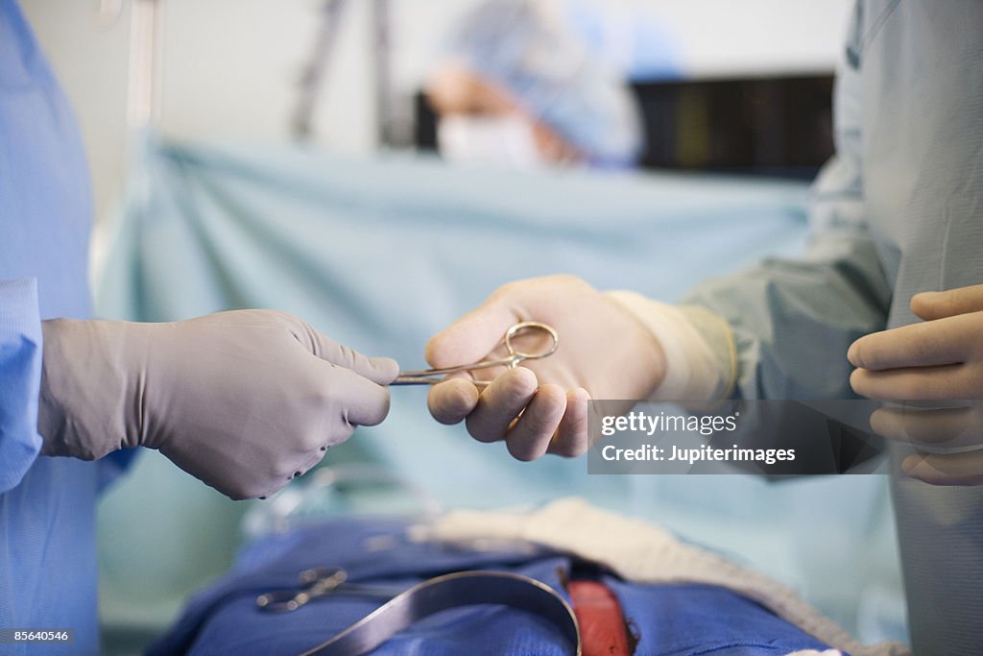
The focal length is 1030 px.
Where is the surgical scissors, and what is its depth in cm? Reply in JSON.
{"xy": [502, 361], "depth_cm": 57.2}
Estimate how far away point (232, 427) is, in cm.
51.0
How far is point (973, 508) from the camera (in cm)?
55.6
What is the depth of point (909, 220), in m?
0.60
